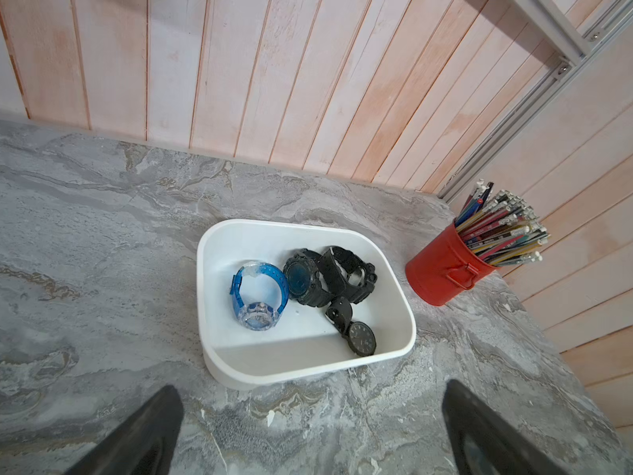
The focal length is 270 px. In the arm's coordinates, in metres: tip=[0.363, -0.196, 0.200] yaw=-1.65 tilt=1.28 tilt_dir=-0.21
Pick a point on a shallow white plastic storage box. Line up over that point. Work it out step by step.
Shallow white plastic storage box: pixel (251, 358)
Going straight down, the gripper lands at: (220, 467)
Error right in the image ≈ 0.011 m
Error up in the image ≈ 0.081 m
Image right, in the arm's axes = (cos(yaw), sin(yaw)) = (cos(-1.65), sin(-1.65)) = (-0.079, -0.997)
Image up, in the arm's axes = (-sin(yaw), cos(yaw)) = (0.997, -0.079)
Move = error right * image right + error up * image up = 0.011 * (-0.079, -0.997) + 0.081 * (0.997, -0.079) = (0.080, -0.017) m
Target = tip + move = (0.363, -0.196) + (0.080, -0.017) = (0.443, -0.213) m
Distance to move = sqrt(0.080^2 + (-0.017)^2) = 0.082 m
Already lined up (within 0.02 m)? 0.082 >= 0.02, so no
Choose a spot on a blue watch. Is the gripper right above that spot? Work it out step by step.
Blue watch: pixel (256, 315)
Going straight down, the gripper lands at: (220, 467)
Error right in the image ≈ 0.004 m
Error up in the image ≈ 0.111 m
Image right, in the arm's axes = (cos(yaw), sin(yaw)) = (cos(-1.65), sin(-1.65)) = (-0.079, -0.997)
Image up, in the arm's axes = (-sin(yaw), cos(yaw)) = (0.997, -0.079)
Move = error right * image right + error up * image up = 0.004 * (-0.079, -0.997) + 0.111 * (0.997, -0.079) = (0.110, -0.013) m
Target = tip + move = (0.363, -0.196) + (0.110, -0.013) = (0.473, -0.209) m
Distance to move = sqrt(0.110^2 + (-0.013)^2) = 0.111 m
Lined up (within 0.02 m)? 0.111 >= 0.02, so no
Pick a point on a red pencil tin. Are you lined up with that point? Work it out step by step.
Red pencil tin: pixel (443, 271)
Going straight down, the gripper lands at: (220, 467)
Error right in the image ≈ 0.271 m
Error up in the image ≈ 0.226 m
Image right, in the arm's axes = (cos(yaw), sin(yaw)) = (cos(-1.65), sin(-1.65)) = (-0.079, -0.997)
Image up, in the arm's axes = (-sin(yaw), cos(yaw)) = (0.997, -0.079)
Move = error right * image right + error up * image up = 0.271 * (-0.079, -0.997) + 0.226 * (0.997, -0.079) = (0.204, -0.288) m
Target = tip + move = (0.363, -0.196) + (0.204, -0.288) = (0.567, -0.484) m
Distance to move = sqrt(0.204^2 + (-0.288)^2) = 0.353 m
Lined up (within 0.02 m)? 0.353 >= 0.02, so no
